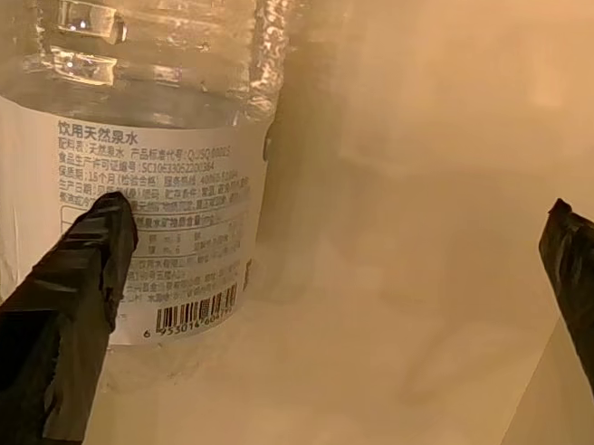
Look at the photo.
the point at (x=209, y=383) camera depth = 24.2 cm
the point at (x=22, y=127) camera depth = 13.9 cm
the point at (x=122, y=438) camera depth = 25.8 cm
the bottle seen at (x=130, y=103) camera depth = 14.1 cm
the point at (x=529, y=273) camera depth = 20.5 cm
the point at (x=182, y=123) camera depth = 14.2 cm
